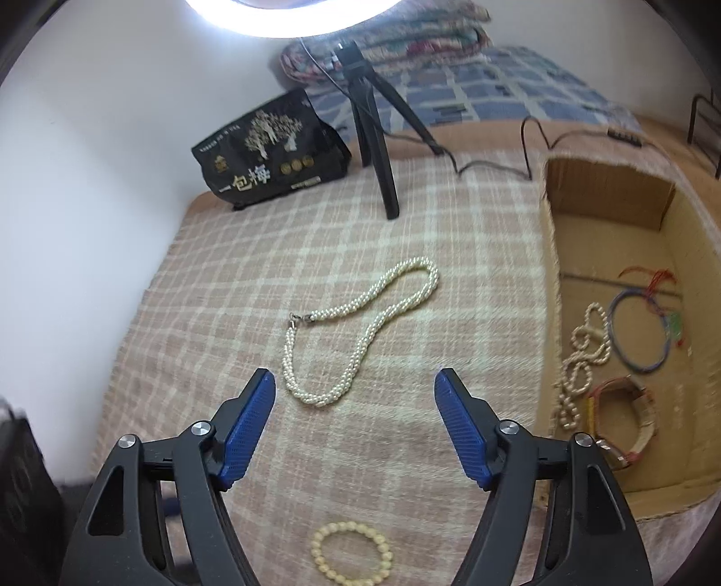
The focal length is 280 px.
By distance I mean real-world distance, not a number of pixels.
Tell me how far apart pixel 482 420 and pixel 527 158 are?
33.3 cm

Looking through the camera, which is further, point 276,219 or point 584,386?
point 276,219

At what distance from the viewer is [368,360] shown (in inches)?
8.41

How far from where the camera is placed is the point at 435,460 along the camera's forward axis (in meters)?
0.155

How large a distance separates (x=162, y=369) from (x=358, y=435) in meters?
0.292

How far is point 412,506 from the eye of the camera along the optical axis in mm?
143

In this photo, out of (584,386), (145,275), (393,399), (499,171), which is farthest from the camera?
(145,275)

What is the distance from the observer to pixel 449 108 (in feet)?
1.425

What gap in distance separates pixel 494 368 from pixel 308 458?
0.152 meters

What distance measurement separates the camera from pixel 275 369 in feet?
0.794

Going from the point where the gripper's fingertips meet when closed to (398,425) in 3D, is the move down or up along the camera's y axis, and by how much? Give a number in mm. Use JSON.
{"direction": "down", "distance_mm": 51}

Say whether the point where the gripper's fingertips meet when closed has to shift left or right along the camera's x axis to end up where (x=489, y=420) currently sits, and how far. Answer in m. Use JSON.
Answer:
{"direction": "right", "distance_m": 0.042}

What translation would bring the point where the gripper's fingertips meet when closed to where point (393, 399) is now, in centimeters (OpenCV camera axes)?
(2.6, 3.5, 6.0)

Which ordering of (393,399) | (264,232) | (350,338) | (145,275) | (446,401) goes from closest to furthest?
(446,401)
(393,399)
(350,338)
(264,232)
(145,275)

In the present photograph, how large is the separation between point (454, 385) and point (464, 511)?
0.363ft

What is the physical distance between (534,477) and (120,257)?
0.629 meters

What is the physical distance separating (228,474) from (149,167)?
649 mm

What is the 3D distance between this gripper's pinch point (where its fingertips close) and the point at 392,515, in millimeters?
111

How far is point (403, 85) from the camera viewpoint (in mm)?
604

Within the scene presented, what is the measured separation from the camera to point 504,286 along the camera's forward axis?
20.0 centimetres

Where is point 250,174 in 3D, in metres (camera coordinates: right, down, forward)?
(-0.164, -0.196, 0.380)

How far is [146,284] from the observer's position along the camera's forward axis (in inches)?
17.98

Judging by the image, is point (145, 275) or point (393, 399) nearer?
point (393, 399)

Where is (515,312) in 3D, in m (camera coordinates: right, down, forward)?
(0.122, 0.009, 0.186)

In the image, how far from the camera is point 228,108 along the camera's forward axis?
0.605 meters

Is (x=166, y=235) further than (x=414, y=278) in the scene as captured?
Yes

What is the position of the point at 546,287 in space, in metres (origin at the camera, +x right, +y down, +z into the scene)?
(0.153, -0.010, 0.184)
